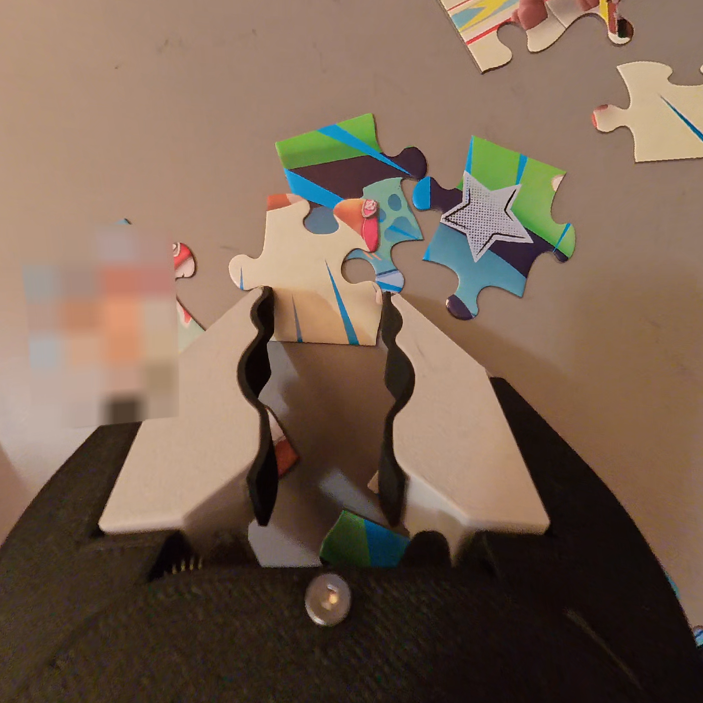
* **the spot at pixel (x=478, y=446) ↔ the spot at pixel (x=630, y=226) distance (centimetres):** 14.5
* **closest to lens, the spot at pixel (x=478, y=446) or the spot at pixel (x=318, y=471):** spot at pixel (x=478, y=446)
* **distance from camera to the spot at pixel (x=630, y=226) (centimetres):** 16.5
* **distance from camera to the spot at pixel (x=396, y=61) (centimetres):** 16.1
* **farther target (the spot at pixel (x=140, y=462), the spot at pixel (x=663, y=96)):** spot at pixel (x=663, y=96)
